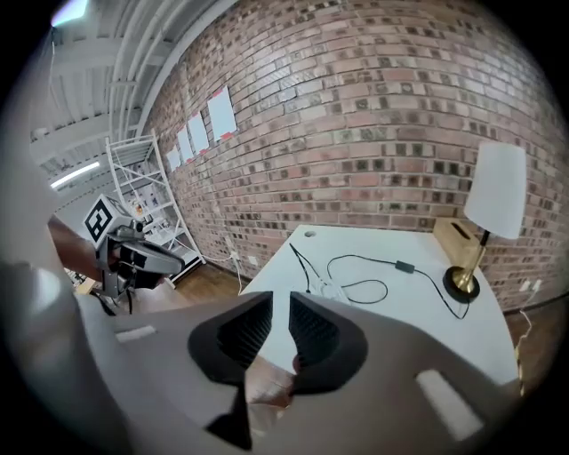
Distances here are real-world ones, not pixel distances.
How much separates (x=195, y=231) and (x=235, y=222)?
931 mm

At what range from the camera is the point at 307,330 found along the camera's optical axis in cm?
8.2

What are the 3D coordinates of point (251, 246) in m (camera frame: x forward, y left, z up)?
(1.082, 0.267, -0.169)

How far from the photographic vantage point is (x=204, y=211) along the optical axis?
119.9cm

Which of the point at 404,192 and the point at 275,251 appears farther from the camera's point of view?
the point at 275,251

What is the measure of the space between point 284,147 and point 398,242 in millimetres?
656

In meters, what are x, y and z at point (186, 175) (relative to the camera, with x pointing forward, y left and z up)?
(1.098, 0.952, 0.497)

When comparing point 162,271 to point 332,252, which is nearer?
point 162,271

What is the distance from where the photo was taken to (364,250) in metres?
0.456

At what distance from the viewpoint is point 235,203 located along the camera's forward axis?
0.937 meters

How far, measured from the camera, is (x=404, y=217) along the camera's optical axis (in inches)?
18.48

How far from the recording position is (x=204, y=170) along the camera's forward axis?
3.074 feet

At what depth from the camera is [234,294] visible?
4.201 ft

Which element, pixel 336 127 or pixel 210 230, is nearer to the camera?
pixel 336 127

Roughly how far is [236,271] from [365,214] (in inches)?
55.16

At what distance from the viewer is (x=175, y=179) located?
125.3 cm

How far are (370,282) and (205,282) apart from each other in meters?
1.799
